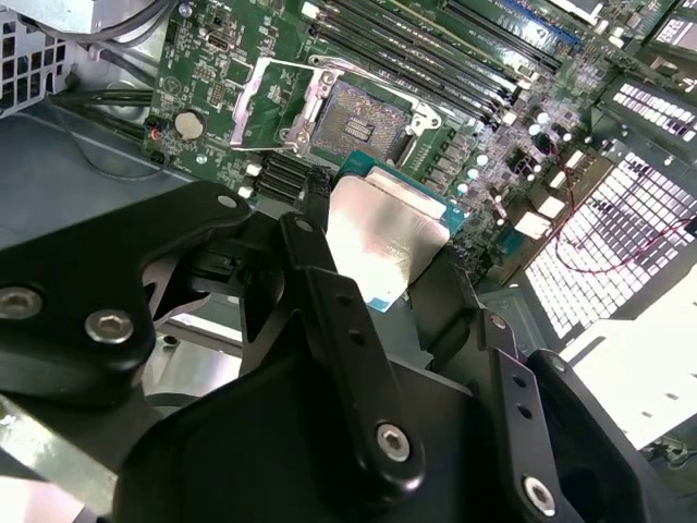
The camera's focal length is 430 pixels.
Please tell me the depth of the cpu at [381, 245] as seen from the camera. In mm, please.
148 millimetres.
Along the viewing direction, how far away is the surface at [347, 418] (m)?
0.063 metres.
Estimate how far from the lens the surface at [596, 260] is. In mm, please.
278 millimetres.
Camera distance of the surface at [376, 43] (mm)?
280 millimetres.
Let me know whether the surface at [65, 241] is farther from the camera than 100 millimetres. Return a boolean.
False
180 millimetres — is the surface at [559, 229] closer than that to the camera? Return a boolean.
False
